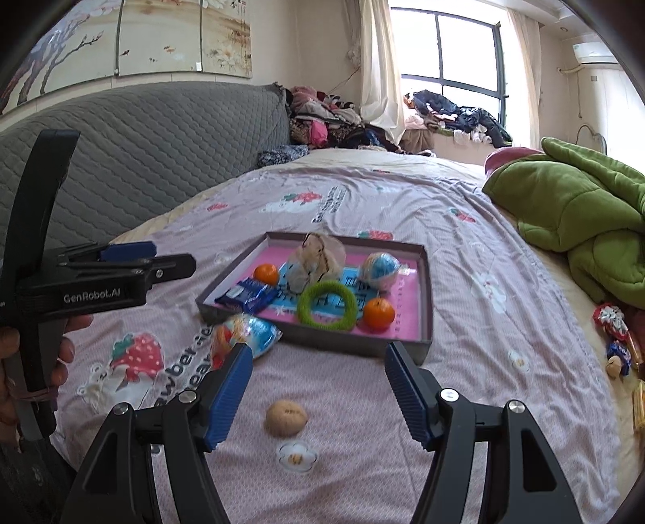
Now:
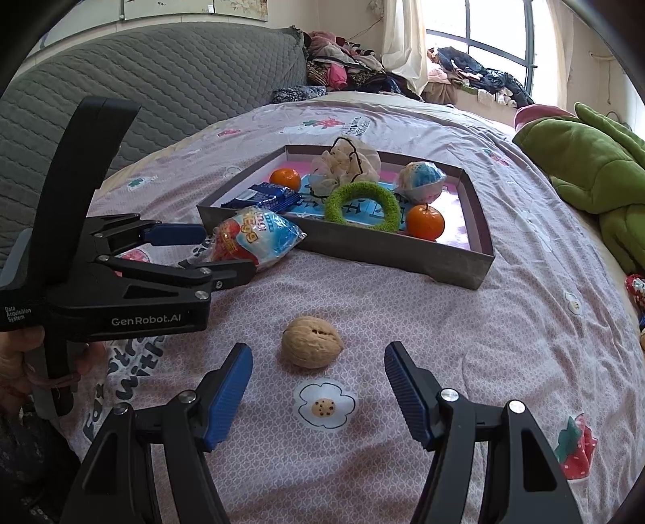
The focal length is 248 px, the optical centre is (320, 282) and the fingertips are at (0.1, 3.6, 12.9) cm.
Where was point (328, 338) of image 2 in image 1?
[296, 415]
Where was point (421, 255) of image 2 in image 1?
[373, 344]
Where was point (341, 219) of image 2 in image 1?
[309, 317]
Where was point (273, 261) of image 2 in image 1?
[258, 355]
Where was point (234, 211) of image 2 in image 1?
[226, 314]
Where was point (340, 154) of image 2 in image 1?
[311, 248]
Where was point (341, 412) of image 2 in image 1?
[307, 461]
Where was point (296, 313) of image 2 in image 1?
[275, 396]
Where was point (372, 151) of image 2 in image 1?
[338, 243]
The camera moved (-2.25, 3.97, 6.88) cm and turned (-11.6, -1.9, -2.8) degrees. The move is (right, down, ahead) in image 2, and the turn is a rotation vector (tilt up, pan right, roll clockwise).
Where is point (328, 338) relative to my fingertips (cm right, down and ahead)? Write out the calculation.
Same point in image 1: (296, 415)
Lens distortion: too large to triangulate
Estimated depth ~ 13.6 cm
Right of the camera = (x - centre x) * depth / focal length = (328 - 320) * 13.6 / 248 = 0.4 cm
Down from the camera = (y - centre y) * depth / focal length = (338 - 282) * 13.6 / 248 = 3.1 cm
From the fingertips = (right, down, depth) - fingertips = (0.4, 3.1, 13.6) - (0.1, 3.6, 12.9) = (0.3, -0.5, 0.7) cm
Is that point where the fingertips would close? maybe
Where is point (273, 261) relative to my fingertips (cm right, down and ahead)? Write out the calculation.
Same point in image 1: (258, 355)
Lens distortion: too large to triangulate
Estimated depth ~ 19.1 cm
Right of the camera = (x - centre x) * depth / focal length = (273 - 320) * 19.1 / 248 = -3.6 cm
Down from the camera = (y - centre y) * depth / focal length = (261 - 282) * 19.1 / 248 = -1.6 cm
From the fingertips = (right, down, depth) - fingertips = (-3.6, -1.6, 19.1) - (0.1, 3.6, 12.9) = (-3.7, -5.2, 6.2) cm
Is that point where the fingertips would close? no
